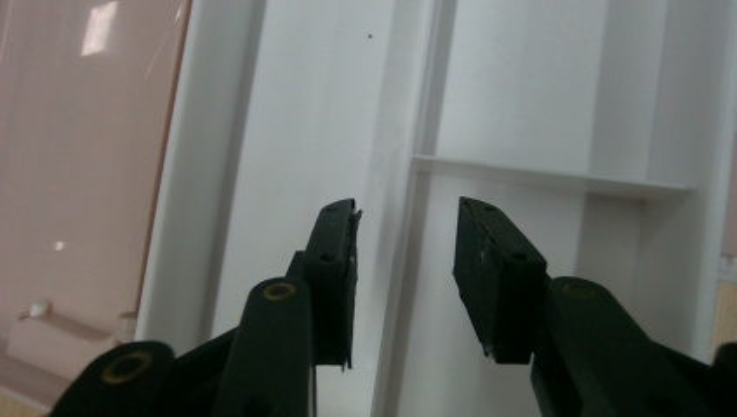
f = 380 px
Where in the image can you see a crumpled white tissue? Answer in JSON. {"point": null}
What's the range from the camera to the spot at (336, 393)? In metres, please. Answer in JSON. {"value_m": 0.144}
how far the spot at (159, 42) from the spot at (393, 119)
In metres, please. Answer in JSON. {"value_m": 0.119}
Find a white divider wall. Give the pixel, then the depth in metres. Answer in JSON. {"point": [414, 216], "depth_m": 0.142}
